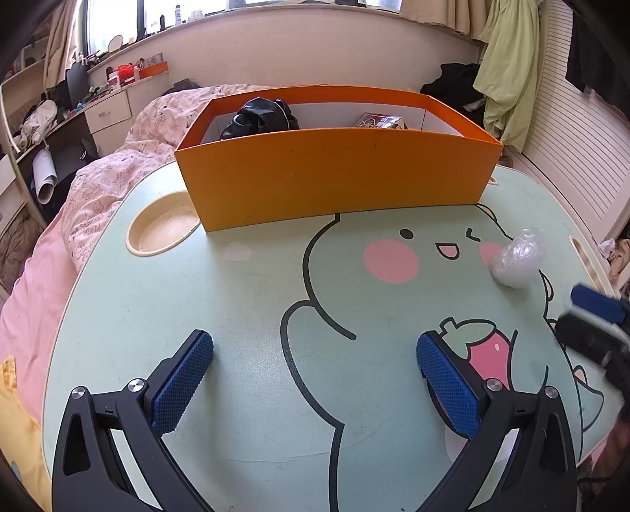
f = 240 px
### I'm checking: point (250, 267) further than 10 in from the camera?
No.

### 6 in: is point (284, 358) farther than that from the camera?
No.

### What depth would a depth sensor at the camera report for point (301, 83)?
41.9 in.

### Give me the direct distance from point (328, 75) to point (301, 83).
6.2 in.

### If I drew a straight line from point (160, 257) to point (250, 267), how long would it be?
2.7 in.

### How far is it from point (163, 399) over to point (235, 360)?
1.9 in.

